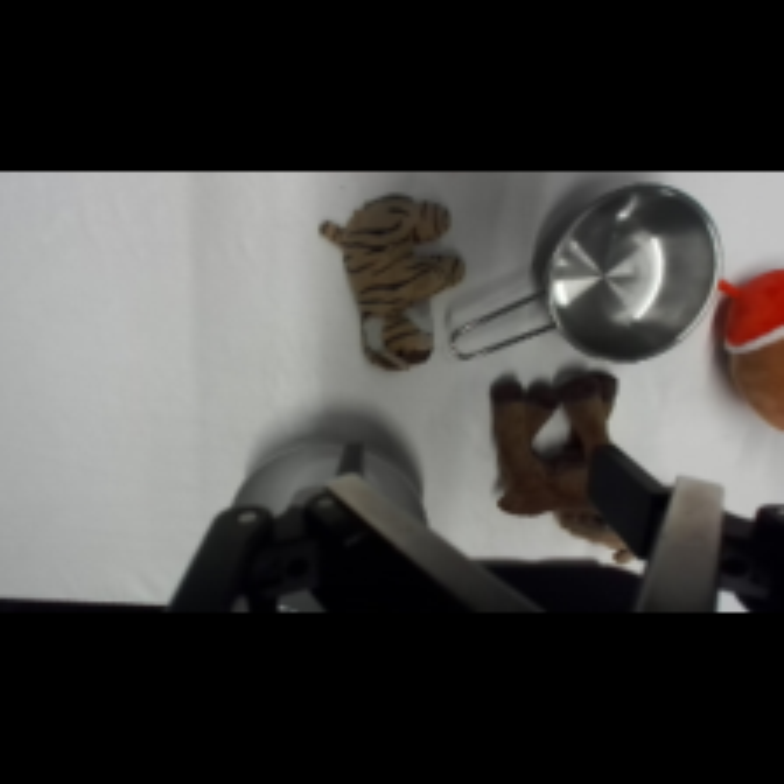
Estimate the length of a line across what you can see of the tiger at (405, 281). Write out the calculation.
Physical span: about 11.9 cm
Edge pixels: (376, 202), (431, 349)
Span in pixels = sqrt((431 - 376)^2 + (349 - 202)^2) = 157 px
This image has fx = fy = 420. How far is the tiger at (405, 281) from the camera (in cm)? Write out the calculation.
Distance = focal length * physical span / span in pixels = 420 * 11.9 / 157 = 31.8 cm
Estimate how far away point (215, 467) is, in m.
0.428
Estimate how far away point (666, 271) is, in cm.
37.2
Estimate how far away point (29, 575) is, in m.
0.458
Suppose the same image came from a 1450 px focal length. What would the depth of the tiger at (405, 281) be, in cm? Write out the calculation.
Distance = focal length * physical span / span in pixels = 1450 * 11.9 / 157 = 109.9 cm
